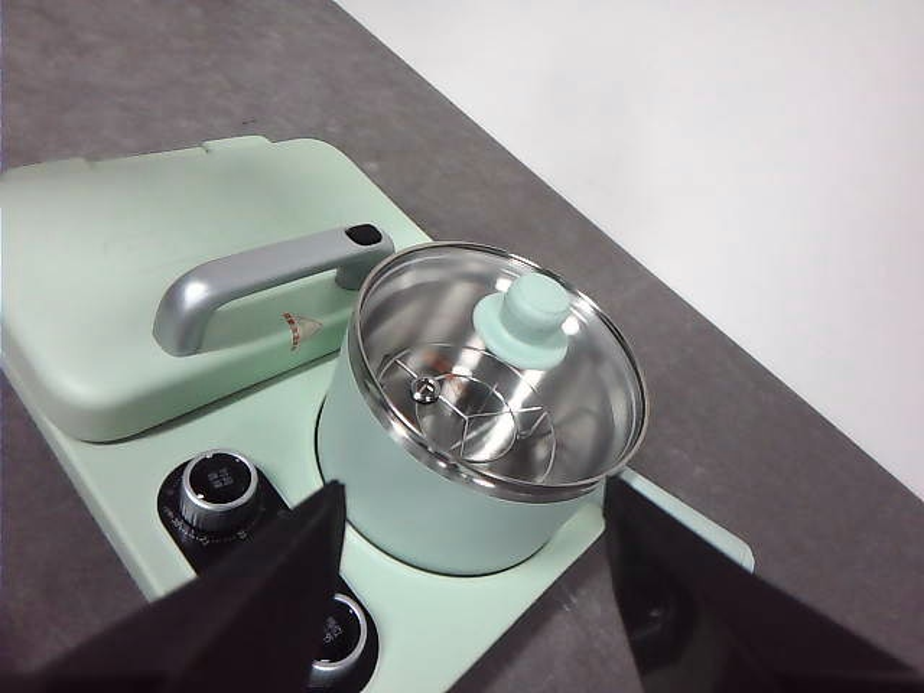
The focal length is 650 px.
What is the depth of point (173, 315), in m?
0.309
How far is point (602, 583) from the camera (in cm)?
42.8
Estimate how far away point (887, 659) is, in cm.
6.9
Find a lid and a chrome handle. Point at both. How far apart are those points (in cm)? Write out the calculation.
Lid: pixel (485, 410), depth ≈ 37.7 cm
Chrome handle: pixel (354, 249), depth ≈ 36.5 cm
Gap across the image ≈ 11.8 cm
Depth gap = 37.7 - 36.5 = 1.2 cm
Total distance = sqrt(gap across the image^2 + depth gap^2) = sqrt(11.8^2 + 1.2^2) = 11.9 cm
